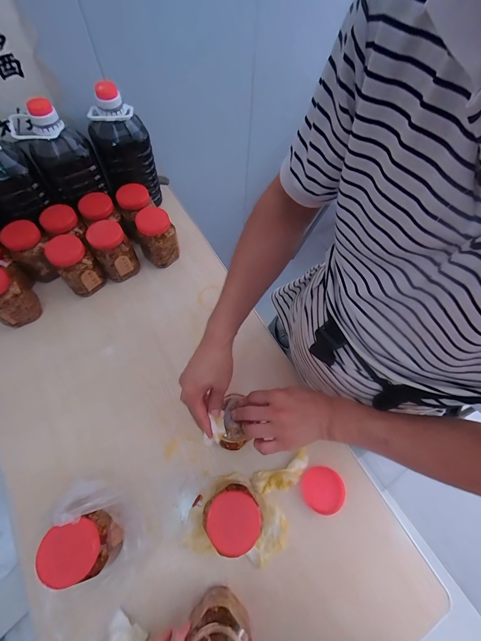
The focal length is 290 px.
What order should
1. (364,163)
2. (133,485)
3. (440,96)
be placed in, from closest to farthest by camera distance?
(440,96) → (364,163) → (133,485)

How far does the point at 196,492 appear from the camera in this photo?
1.640 feet

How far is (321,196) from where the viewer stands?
35.3 cm

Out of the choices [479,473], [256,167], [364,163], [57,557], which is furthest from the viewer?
[256,167]

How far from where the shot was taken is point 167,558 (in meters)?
0.446

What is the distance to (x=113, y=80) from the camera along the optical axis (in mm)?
588

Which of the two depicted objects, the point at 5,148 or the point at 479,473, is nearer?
the point at 479,473

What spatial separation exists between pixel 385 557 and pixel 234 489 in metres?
0.317

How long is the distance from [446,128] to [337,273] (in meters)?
0.197

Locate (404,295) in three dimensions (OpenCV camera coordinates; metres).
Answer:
(0.162, -0.024, 0.290)

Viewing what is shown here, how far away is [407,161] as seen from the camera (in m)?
0.234

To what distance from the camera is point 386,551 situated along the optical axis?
511 millimetres

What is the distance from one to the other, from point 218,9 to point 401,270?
0.782m

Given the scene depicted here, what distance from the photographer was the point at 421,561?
491mm

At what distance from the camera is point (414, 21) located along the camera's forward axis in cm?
19.3

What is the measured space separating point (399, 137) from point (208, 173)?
1.115 meters

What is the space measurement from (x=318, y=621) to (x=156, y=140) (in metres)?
1.170

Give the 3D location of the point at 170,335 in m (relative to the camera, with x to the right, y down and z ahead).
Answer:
(-0.171, 0.037, 0.721)

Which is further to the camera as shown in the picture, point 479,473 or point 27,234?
point 27,234

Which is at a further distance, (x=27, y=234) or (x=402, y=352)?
(x=27, y=234)

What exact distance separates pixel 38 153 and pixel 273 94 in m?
0.821

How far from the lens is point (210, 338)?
15.81 inches

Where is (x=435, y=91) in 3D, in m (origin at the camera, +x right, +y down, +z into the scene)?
(0.133, -0.157, 0.201)
